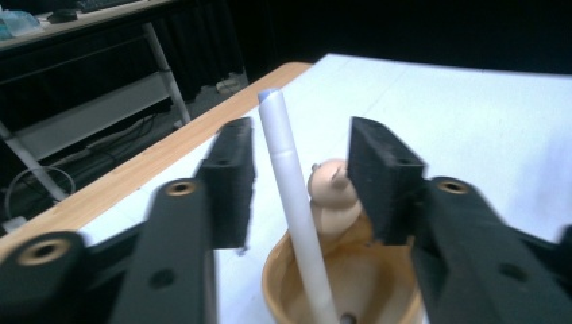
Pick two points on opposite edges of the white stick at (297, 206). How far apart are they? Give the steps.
Real size ≈ 1.1 cm
Opposite edges: (285, 210), (308, 204)
Apparent size = √((308 − 285)² + (210 − 204)²) = 24 px
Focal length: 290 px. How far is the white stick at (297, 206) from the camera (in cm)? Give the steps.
Distance from the camera = focal length × real size ÷ apparent size = 290 × 1.1 ÷ 24 = 13.3 cm
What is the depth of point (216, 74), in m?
2.200
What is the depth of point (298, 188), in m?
0.130
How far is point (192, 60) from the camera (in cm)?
200.5
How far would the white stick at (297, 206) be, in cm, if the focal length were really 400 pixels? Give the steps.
Distance from the camera = focal length × real size ÷ apparent size = 400 × 1.1 ÷ 24 = 18.3 cm
